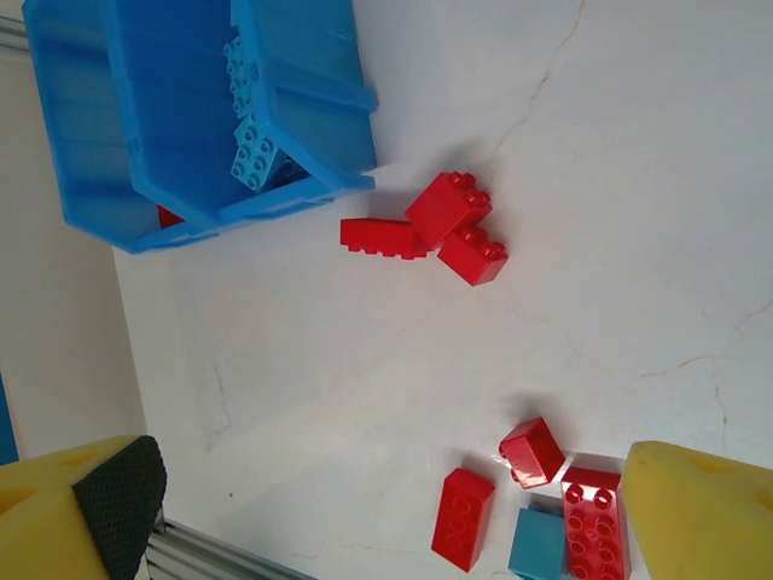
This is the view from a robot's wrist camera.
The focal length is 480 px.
Q: State whether the long red plastic brick at (x=468, y=494) appears to the left or right of the gripper in the photo.
A: right
Q: Would the gripper's fingertips stop short of the small teal-blue plastic lego brick at (x=538, y=552) on a forward move of 0.3 meters? Yes or no?
A: no
Q: To move toward the small teal-blue plastic lego brick at (x=538, y=552), should the gripper go up or down in the image?
A: down
Q: Is the small teal-blue plastic lego brick at (x=538, y=552) to the left or right of the gripper in the image?
A: right
